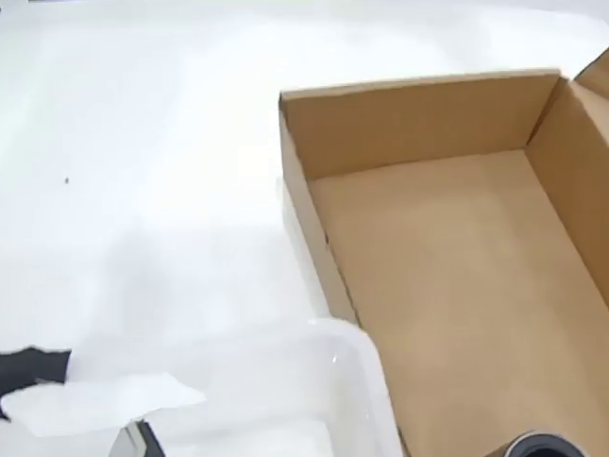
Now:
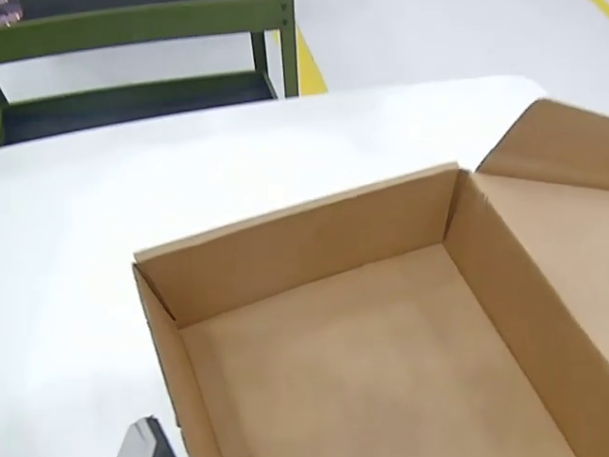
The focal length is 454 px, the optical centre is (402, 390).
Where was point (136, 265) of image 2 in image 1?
[281, 103]
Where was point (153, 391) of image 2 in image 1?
[268, 241]
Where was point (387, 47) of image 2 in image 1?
out of view
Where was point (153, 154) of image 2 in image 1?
[257, 27]
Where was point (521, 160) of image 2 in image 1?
out of view
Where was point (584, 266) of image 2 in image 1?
out of view
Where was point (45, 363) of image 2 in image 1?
[160, 197]
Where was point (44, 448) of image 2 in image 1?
[162, 271]
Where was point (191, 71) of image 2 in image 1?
out of view
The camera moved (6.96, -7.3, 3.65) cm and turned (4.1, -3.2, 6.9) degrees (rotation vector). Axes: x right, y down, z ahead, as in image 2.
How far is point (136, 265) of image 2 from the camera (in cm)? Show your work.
Match in image 1: (281, 103)
Lens distortion: small
Without the rotation = (281, 103) rotated by (-4.1, 3.2, -6.9) degrees = (282, 164)
Parallax in x = 282 - 136 = 146 px
Pixels from centre = 282 - 402 = -120 px
Depth = (focal length × move right - pixels from centre × move ahead) / parallax = (454 × 6.96 - (-120) × 3.65) / 146 = (3159.84 - (-438)) / 146 = 3597.84 / 146 = 24.6 cm
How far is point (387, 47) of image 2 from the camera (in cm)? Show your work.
Match in image 1: out of view, so can't triangulate
Depth by eye ≈ 147.6 cm
